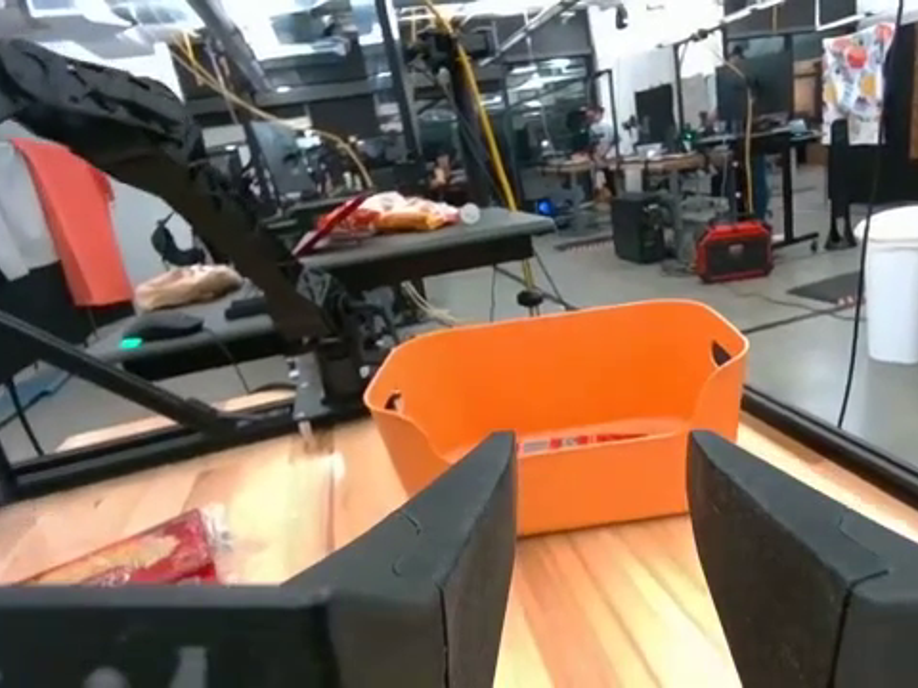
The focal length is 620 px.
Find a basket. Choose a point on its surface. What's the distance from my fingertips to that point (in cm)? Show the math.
Where the fingertips would meet: pixel (609, 453), depth ≈ 10.9 cm
Basket: pixel (555, 413), depth ≈ 59.4 cm
Ahead = object depth - fingertip depth = 59.4 - 10.9 = 48.5 cm
Right of the fingertips ≈ -0.5 cm
Down from the fingertips ≈ 4.4 cm
Distance = √(ahead² + right² + down²) = √(48.5² + (-0.5)² + 4.4²) = 48.7 cm
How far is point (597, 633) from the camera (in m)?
0.36
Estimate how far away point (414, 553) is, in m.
0.06
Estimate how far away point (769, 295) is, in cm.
379.1
